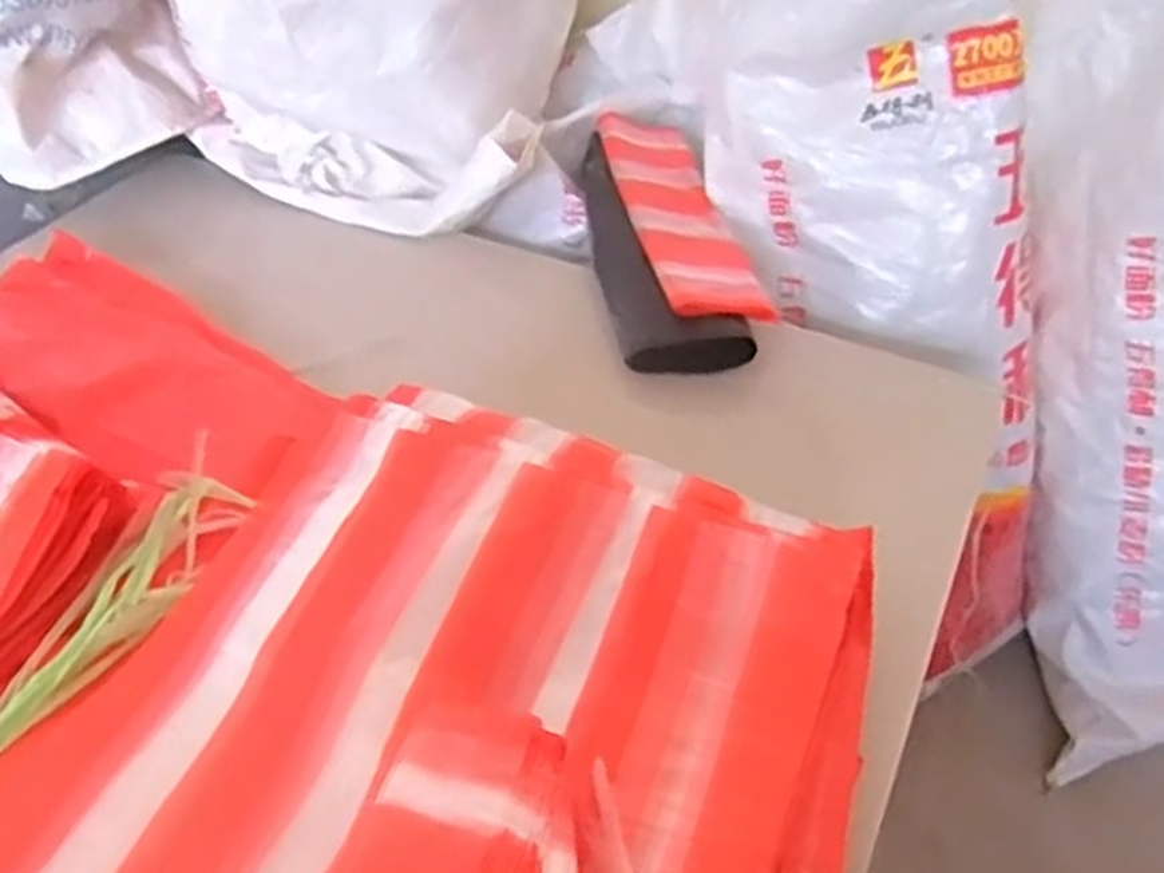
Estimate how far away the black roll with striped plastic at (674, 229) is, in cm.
86.5
